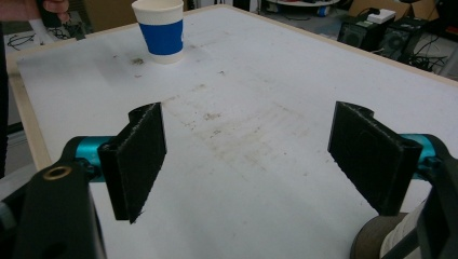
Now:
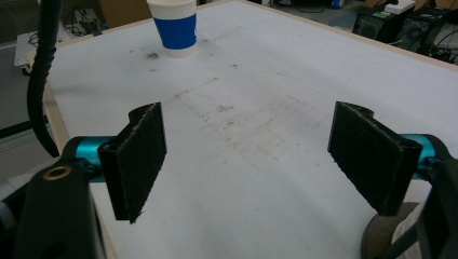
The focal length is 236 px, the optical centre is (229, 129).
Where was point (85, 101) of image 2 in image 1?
[65, 109]
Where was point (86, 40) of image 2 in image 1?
[69, 44]
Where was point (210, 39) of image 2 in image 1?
[197, 45]
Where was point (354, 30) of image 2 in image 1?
[339, 38]
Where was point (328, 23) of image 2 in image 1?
[314, 30]
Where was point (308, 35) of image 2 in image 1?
[295, 42]
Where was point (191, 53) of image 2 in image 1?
[178, 59]
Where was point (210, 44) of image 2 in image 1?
[197, 50]
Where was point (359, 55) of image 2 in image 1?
[344, 63]
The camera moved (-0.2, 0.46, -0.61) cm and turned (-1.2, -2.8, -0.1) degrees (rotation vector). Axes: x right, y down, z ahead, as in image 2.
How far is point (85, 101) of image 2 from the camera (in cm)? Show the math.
In image 1: (65, 109)
Lens distortion: small
With the camera's turn undone = (65, 109) rotated by (1.2, 2.8, 0.1) degrees = (81, 104)
Disparity in x = 81 - 85 = -4 px, too small to triangulate
Depth ≈ 33.4 cm
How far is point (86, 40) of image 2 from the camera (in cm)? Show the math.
In image 1: (69, 44)
Lens distortion: small
With the camera's turn undone = (69, 44) rotated by (1.2, 2.8, 0.1) degrees = (84, 41)
Disparity in x = 84 - 86 = -2 px, too small to triangulate
Depth ≈ 49.3 cm
